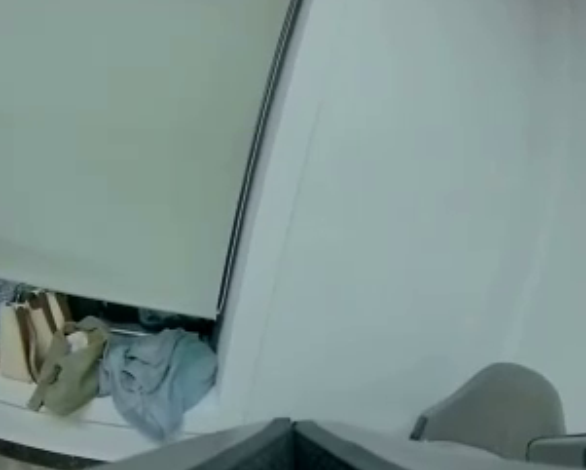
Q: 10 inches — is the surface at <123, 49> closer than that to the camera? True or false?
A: False.
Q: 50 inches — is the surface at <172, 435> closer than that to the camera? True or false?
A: True.
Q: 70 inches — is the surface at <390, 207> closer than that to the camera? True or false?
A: True.
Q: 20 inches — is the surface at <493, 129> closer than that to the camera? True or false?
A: False.
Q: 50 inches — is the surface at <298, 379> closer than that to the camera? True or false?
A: True.
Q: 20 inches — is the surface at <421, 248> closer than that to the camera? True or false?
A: False.
